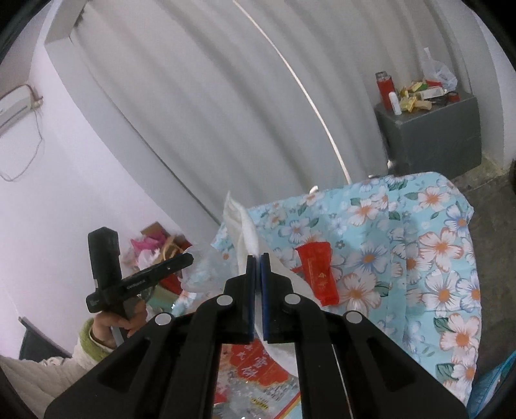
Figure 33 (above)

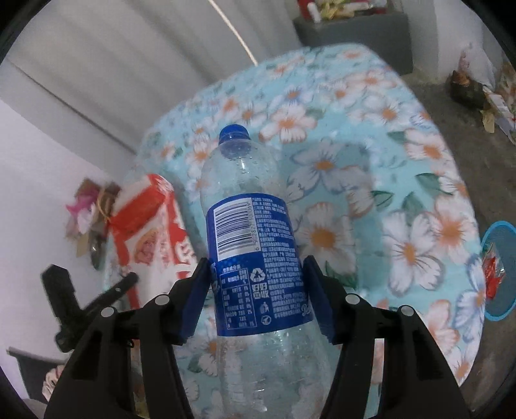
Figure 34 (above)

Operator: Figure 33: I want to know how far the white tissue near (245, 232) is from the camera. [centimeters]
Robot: 14.8 cm
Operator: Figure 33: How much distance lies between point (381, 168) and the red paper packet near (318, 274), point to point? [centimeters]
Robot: 97.1 cm
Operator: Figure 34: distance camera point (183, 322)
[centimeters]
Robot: 6.9 cm
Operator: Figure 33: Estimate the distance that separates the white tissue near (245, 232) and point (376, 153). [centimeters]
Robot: 104.4 cm
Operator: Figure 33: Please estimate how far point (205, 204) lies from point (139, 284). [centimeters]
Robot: 132.2 cm
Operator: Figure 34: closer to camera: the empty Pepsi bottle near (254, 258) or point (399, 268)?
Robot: the empty Pepsi bottle near (254, 258)
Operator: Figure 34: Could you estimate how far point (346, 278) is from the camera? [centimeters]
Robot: 13.8 cm
